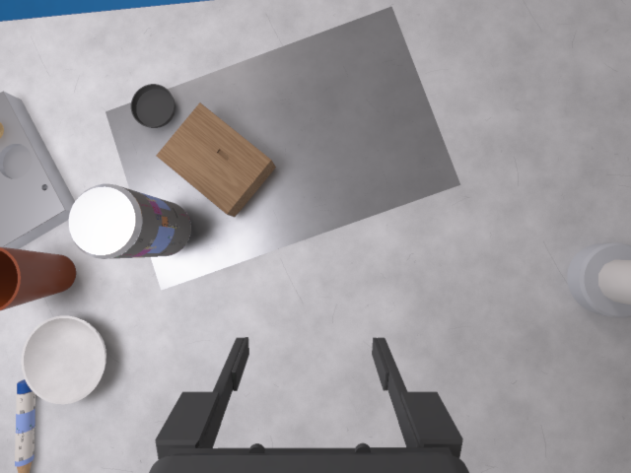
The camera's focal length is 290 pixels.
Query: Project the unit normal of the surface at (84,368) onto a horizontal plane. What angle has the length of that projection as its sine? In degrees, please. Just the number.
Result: 1
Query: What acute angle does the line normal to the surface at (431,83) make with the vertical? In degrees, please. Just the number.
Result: 0
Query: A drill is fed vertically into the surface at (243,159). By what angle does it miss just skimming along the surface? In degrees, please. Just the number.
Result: 90
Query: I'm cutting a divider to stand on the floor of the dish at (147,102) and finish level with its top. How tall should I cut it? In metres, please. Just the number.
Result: 0.007
